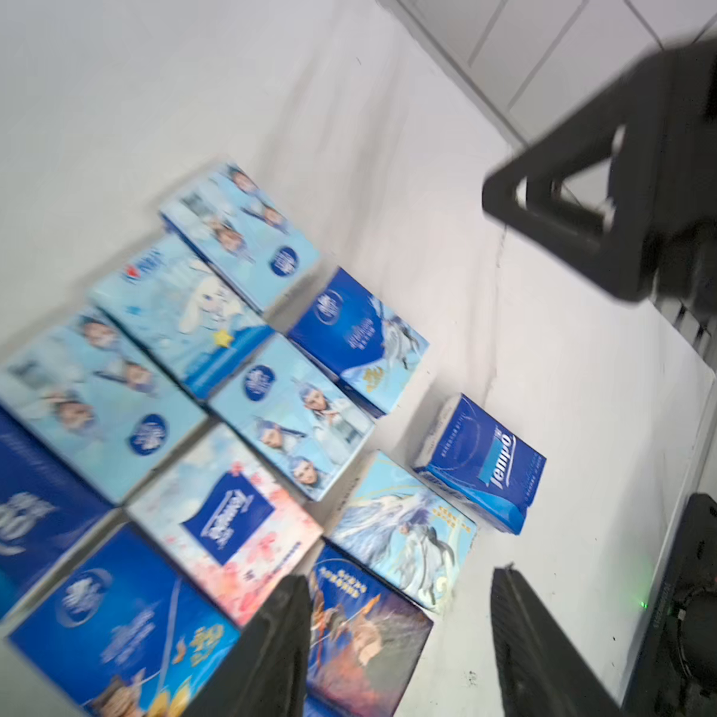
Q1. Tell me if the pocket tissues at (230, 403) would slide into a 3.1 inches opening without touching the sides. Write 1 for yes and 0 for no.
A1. 1

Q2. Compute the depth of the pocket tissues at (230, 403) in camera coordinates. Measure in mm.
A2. 191 millimetres

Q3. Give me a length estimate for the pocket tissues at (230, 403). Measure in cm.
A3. 6.9 centimetres

